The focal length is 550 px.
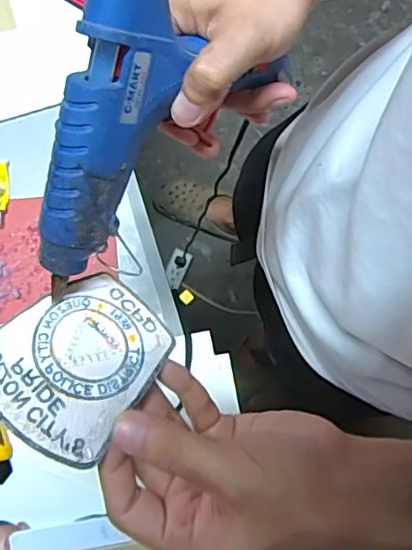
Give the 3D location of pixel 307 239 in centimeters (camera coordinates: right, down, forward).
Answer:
(7.8, -3.1, 44.9)

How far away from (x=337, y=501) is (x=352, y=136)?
0.760 feet

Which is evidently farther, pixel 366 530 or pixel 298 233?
pixel 298 233

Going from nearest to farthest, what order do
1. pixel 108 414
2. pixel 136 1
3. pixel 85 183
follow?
pixel 136 1 < pixel 85 183 < pixel 108 414

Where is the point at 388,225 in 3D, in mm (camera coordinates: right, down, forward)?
(106, -32, 344)

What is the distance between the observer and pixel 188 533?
0.938 feet

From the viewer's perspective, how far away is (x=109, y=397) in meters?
0.280

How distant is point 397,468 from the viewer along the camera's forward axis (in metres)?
0.296

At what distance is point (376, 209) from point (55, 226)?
0.197m

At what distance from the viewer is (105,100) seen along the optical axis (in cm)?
23.5

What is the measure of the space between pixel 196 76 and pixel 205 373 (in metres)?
0.426

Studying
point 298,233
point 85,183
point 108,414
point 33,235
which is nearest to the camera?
point 85,183

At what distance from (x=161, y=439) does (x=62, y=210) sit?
0.384ft

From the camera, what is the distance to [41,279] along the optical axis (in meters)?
0.613

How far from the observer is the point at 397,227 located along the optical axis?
33.8 cm

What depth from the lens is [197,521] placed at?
11.39 inches

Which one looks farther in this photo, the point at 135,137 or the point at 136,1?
the point at 135,137

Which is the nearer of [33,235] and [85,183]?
[85,183]

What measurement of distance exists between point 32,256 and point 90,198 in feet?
1.269

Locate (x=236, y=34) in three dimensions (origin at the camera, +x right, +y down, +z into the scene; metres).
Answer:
(0.015, -0.115, 0.251)

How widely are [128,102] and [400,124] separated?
0.157 metres

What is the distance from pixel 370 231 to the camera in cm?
36.0

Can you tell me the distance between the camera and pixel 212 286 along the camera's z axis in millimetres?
1356
